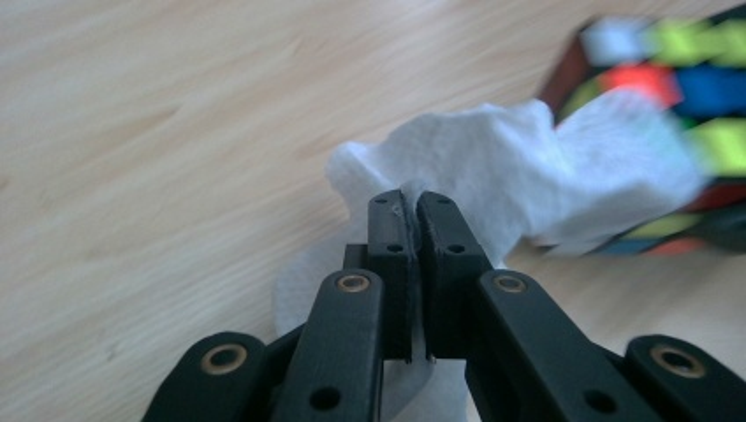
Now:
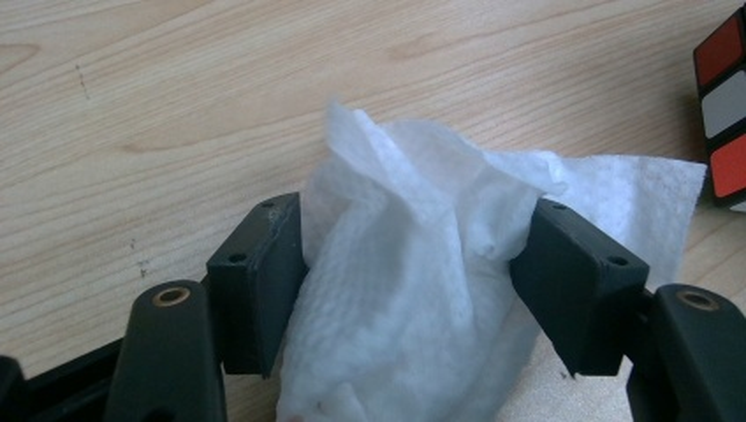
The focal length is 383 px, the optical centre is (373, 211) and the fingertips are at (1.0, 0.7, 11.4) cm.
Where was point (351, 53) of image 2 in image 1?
[267, 156]
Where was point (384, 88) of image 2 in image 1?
[295, 181]
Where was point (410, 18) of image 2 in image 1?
[312, 123]
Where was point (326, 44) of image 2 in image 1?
[247, 151]
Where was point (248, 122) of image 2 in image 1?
[191, 220]
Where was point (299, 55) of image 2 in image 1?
[227, 161]
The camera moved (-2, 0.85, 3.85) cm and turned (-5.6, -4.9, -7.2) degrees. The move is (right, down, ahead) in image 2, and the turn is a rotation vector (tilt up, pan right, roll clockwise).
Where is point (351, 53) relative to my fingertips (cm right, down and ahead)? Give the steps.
Same point in image 1: (267, 156)
Lens distortion: small
With the camera's turn undone = (267, 156) rotated by (5.6, 4.9, 7.2) degrees = (310, 108)
Shift in y = 108 − 53 = 55 px
Pixels from centre = 108 − 211 = -103 px
Depth = (focal length × move down − pixels from centre × move ahead) ÷ shift = (383 × 0.85 − (-103) × 3.85) ÷ 55 = (325.55 − (-396.55)) ÷ 55 = 722.1 ÷ 55 = 13.1 cm
Right of the camera = (x − centre x) × depth ÷ focal length = (351 − 373) × 13.1 ÷ 383 = -0.8 cm
Down from the camera = (y − centre y) × depth ÷ focal length = (53 − 211) × 13.1 ÷ 383 = -5.4 cm
Offset = (right, down, depth) − fingertips = (-0.8, -5.4, 13.1) − (1.0, 0.7, 11.4) = (-1.8, -6.1, 1.7) cm
Between the fingers? no
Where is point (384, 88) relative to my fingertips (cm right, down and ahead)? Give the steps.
Same point in image 1: (295, 181)
Lens distortion: small
With the camera's turn undone = (295, 181) rotated by (5.6, 4.9, 7.2) degrees = (334, 136)
Shift in x = 334 − 384 = -50 px
Pixels from centre = 334 − 373 = -39 px
Depth = (focal length × move right − pixels from centre × move ahead) ÷ shift = (383 × (-2) − (-39) × 3.85) ÷ (-50) = (-766 − (-150.15)) ÷ (-50) = -615.85 ÷ (-50) = 12.3 cm
Right of the camera = (x − centre x) × depth ÷ focal length = (384 − 373) × 12.3 ÷ 383 = 0.4 cm
Down from the camera = (y − centre y) × depth ÷ focal length = (88 − 211) × 12.3 ÷ 383 = -4.0 cm
Offset = (right, down, depth) − fingertips = (0.4, -4.0, 12.3) − (1.0, 0.7, 11.4) = (-0.6, -4.7, 0.9) cm
Between the fingers? no
